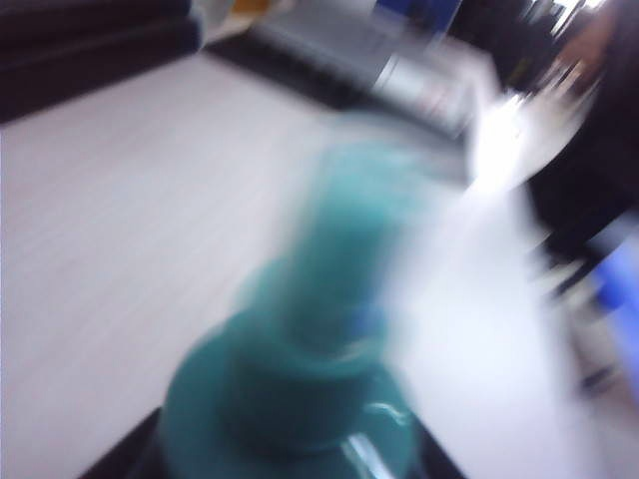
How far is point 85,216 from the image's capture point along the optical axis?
197 millimetres

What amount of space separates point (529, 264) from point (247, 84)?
0.869 feet

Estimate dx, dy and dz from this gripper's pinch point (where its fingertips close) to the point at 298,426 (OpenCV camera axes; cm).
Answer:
(0.5, -1.1, -2.9)

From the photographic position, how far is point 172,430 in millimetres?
71

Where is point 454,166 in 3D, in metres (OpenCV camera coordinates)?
(0.117, -0.069, 0.419)

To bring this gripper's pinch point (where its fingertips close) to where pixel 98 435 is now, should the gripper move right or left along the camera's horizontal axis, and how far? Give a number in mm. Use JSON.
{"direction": "left", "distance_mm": 58}

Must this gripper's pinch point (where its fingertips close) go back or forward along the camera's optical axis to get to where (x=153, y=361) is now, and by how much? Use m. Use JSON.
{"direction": "forward", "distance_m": 0.063}

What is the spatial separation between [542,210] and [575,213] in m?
0.090

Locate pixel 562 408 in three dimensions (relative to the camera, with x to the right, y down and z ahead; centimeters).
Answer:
(11.7, 8.4, 22.8)

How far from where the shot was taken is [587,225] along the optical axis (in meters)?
1.002

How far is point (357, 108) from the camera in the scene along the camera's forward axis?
1.396 ft

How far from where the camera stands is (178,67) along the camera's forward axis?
0.353 m

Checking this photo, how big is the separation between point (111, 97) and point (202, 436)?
10.57 inches

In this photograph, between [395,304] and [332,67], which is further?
[332,67]

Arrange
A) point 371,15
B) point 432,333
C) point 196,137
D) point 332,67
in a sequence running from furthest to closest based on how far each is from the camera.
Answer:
1. point 371,15
2. point 332,67
3. point 196,137
4. point 432,333

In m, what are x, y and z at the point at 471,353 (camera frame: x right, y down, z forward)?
(0.073, 0.058, 0.232)

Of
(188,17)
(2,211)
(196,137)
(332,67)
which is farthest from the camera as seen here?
(332,67)

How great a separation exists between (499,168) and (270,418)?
456 mm

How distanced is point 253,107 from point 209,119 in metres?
0.051

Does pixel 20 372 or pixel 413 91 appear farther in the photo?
pixel 413 91

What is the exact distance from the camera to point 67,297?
6.43 inches

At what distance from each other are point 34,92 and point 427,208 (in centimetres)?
25.6

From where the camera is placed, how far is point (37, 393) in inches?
5.30

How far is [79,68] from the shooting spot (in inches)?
10.50

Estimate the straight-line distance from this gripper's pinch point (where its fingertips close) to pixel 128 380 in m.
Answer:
0.078

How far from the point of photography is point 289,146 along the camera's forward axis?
325mm

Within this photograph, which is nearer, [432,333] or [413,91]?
[432,333]
